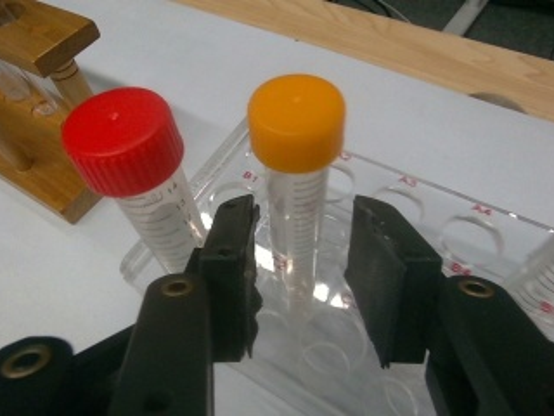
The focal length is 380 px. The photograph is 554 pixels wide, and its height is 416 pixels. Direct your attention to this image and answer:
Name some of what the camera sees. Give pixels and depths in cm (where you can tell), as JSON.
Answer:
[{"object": "red-capped tube", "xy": [127, 163], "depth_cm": 6.6}, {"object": "clear plastic rack", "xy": [418, 215]}, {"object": "orange-capped tube", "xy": [296, 163], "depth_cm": 7.9}]

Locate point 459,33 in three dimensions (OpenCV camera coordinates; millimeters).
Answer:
(615, -588, 1280)

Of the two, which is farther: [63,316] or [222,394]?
[63,316]

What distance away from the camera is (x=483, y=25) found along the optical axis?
135.8cm

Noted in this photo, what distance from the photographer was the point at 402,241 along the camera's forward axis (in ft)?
0.258

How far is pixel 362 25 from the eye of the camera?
1.123 ft

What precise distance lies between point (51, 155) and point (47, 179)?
1.9 cm

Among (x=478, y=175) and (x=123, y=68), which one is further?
(x=123, y=68)

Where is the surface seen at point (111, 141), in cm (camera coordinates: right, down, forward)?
(-2.9, -1.2, 6.6)

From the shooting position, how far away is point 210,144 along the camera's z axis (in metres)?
0.240

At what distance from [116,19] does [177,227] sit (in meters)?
0.335

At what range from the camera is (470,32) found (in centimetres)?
133.9

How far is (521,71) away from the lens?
0.295 metres

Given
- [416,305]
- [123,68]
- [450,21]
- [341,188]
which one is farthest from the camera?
[450,21]

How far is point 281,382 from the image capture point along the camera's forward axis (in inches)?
6.28

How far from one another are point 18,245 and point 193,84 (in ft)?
0.511

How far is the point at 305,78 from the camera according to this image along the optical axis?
8.2cm

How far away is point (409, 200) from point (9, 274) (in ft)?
0.657
